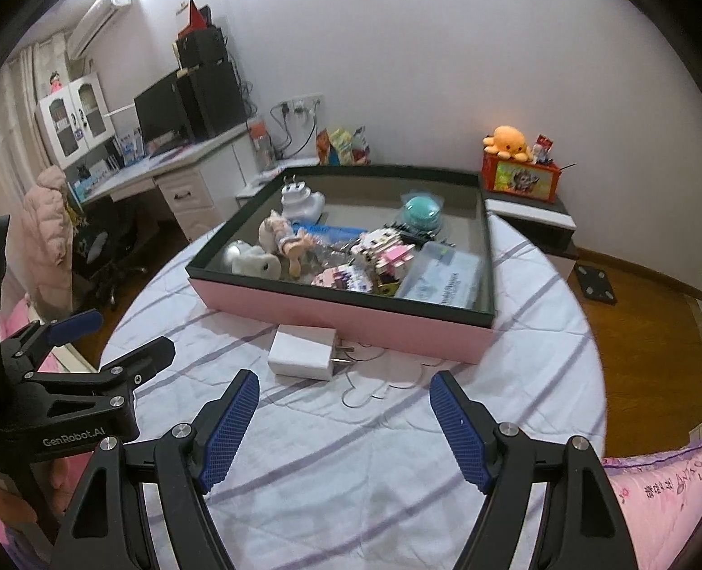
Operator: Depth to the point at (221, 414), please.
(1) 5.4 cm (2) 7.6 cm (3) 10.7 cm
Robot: 2
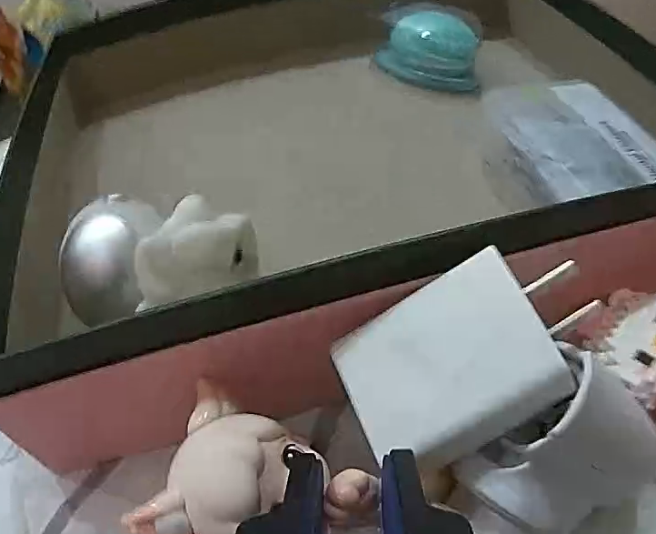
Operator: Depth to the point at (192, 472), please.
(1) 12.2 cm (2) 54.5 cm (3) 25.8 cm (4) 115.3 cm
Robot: 1
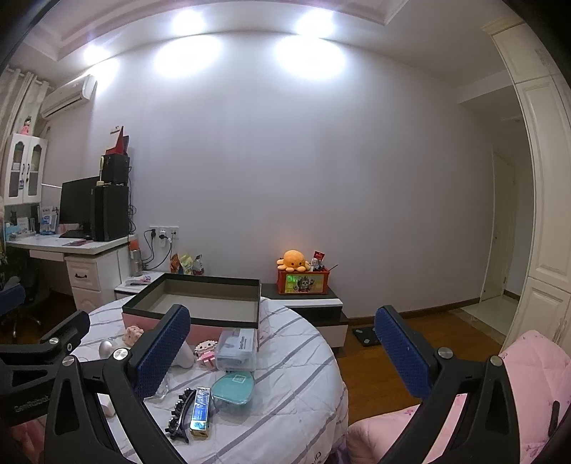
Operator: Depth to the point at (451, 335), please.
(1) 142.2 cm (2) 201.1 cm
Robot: 1
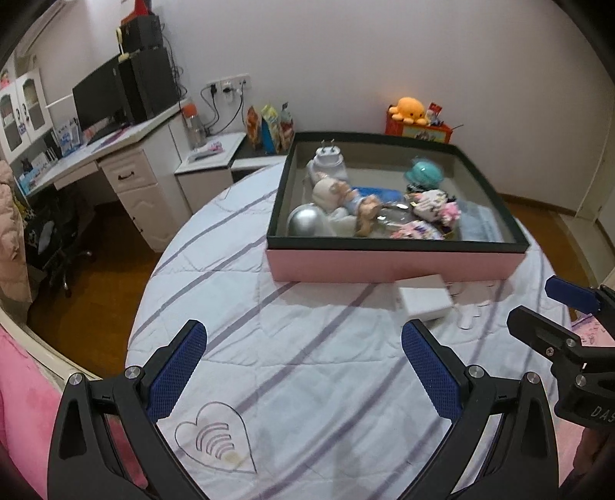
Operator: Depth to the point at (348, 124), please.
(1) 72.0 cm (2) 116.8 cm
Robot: 2
